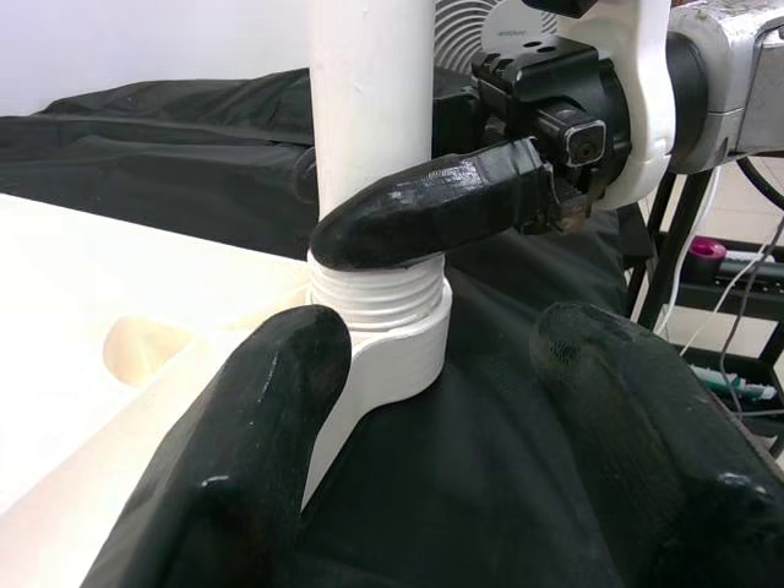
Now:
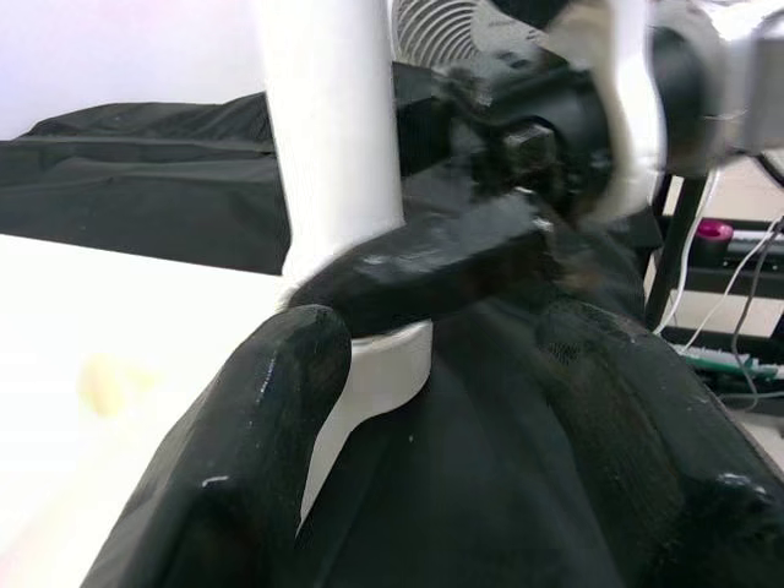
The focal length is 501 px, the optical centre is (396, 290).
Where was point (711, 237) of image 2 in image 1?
[704, 255]
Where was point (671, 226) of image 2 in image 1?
[666, 242]
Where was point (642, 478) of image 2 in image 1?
on the gripper
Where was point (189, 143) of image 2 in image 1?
[201, 128]
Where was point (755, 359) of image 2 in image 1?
[742, 379]
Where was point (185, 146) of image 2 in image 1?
[197, 130]
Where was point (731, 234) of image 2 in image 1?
[724, 253]
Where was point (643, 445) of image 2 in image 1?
on the gripper
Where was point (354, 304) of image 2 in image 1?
moved
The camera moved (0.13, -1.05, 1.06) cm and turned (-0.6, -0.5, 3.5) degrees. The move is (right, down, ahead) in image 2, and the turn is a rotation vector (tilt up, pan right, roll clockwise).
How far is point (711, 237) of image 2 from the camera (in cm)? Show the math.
Match in image 1: (704, 255)
Lens distortion: small
With the camera's turn undone = (704, 255) rotated by (0.6, 0.5, -3.5) degrees = (707, 231)
Disparity in y = 231 - 237 = -6 px, too small to triangulate
Estimated depth ~ 74.0 cm
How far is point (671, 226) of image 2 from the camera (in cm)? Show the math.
Match in image 1: (666, 242)
Lens distortion: small
With the camera's turn undone = (666, 242) rotated by (0.6, 0.5, -3.5) degrees = (668, 220)
Disparity in y = 220 - 226 = -6 px, too small to triangulate
Estimated depth ~ 75.9 cm
